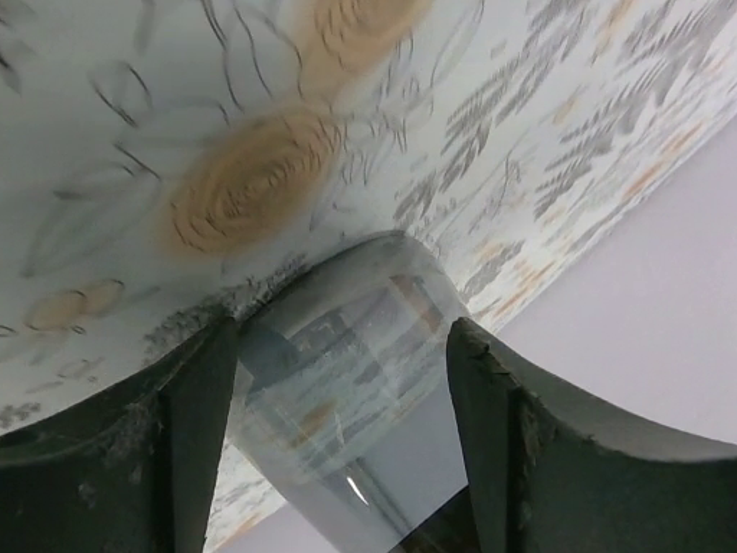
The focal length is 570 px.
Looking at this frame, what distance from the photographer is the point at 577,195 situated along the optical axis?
0.33 meters

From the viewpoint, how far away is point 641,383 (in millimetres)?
584

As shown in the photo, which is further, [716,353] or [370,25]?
[716,353]

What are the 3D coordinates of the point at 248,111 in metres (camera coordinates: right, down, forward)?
(-0.020, -0.027, 0.091)

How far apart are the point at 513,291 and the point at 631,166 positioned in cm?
14.3

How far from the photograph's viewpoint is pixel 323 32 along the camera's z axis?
0.09 metres

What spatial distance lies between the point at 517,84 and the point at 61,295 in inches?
4.81

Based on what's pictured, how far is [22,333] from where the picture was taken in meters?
0.10

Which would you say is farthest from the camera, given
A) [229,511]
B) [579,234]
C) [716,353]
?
[716,353]

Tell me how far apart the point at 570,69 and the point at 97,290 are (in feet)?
0.47

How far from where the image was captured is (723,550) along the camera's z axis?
4.9cm

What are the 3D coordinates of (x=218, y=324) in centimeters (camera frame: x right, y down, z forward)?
(-3.7, 1.2, 13.7)

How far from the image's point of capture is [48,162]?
0.240 feet

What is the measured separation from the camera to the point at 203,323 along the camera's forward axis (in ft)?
0.47

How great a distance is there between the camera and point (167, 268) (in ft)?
0.37

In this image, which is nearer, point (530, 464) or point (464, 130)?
point (530, 464)

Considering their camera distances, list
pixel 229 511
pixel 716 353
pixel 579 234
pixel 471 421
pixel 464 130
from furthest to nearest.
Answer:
pixel 716 353, pixel 579 234, pixel 229 511, pixel 464 130, pixel 471 421

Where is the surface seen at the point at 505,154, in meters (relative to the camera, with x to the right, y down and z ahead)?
(0.046, -0.041, 0.191)

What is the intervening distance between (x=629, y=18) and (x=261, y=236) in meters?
0.13

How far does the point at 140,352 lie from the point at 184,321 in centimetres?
1.2

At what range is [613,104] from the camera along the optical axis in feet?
0.74

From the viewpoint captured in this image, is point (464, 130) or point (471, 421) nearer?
point (471, 421)
